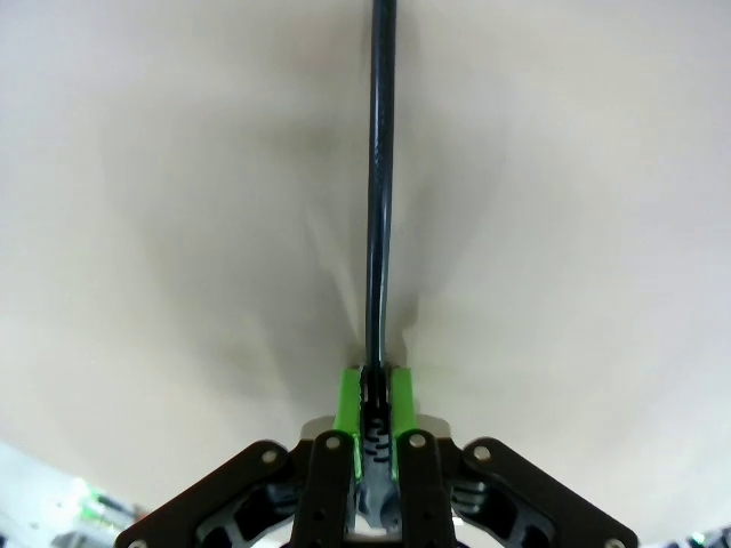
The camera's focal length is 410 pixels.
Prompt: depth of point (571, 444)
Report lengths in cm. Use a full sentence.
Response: Point (571, 444) has a depth from the camera of 19.0 centimeters.

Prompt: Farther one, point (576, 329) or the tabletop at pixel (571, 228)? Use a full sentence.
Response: Measured from the camera, the farther of point (576, 329) and the tabletop at pixel (571, 228) is point (576, 329).

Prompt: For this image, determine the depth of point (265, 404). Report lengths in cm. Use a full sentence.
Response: The camera sees point (265, 404) at a depth of 16.7 centimeters.

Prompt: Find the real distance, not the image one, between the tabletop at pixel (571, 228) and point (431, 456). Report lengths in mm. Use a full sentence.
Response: Between the tabletop at pixel (571, 228) and point (431, 456), the distance is 91 millimeters.

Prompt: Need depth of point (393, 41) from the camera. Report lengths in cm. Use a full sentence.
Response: Relative to the camera, point (393, 41) sits at a depth of 10.0 centimeters.

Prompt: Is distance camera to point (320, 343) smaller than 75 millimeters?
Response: Nope.

